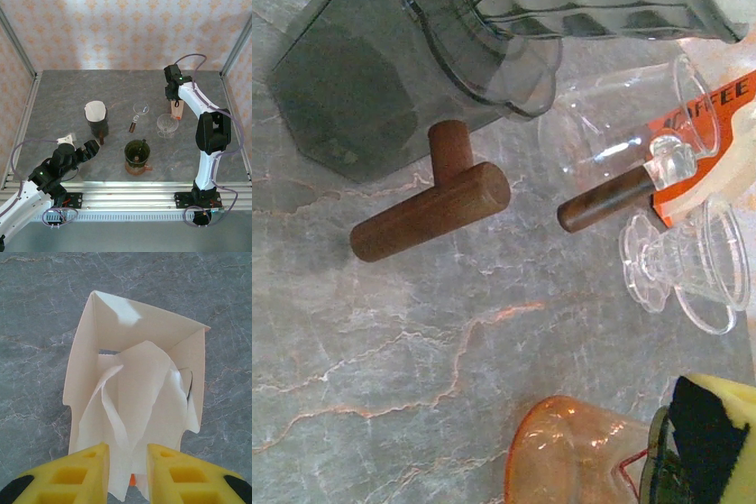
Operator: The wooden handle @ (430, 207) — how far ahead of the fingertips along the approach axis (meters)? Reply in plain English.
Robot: 0.088 m along the approach axis.
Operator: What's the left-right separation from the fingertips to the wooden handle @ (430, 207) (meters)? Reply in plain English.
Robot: About 0.009 m to the left, I think.
